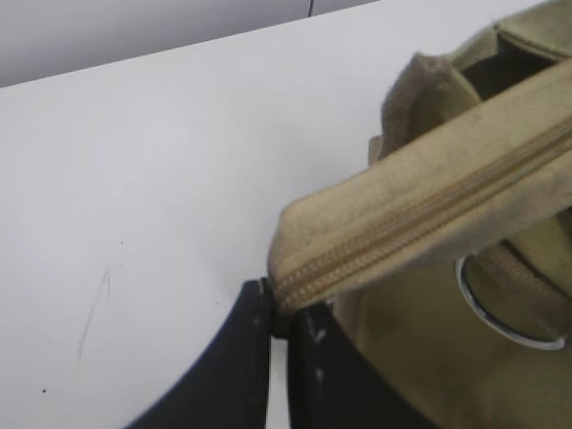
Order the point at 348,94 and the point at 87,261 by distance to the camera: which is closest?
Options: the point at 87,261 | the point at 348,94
the point at 87,261
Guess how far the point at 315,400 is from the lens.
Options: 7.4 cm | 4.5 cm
7.4 cm
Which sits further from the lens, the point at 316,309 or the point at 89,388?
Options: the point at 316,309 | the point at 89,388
the point at 89,388
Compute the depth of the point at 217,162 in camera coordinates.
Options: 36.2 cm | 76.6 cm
36.2 cm
